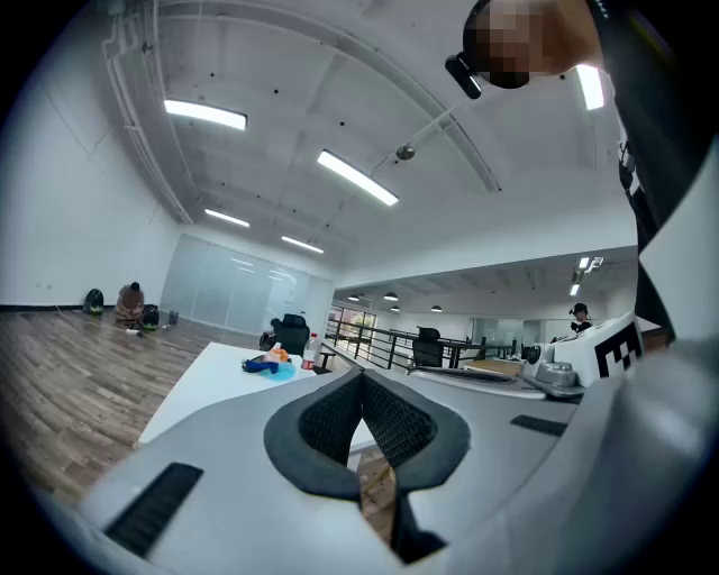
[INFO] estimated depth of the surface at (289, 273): 5.4 m
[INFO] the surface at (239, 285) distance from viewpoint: 4.5 m
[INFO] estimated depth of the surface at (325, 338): 5.9 m
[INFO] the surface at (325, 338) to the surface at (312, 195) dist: 4.6 m
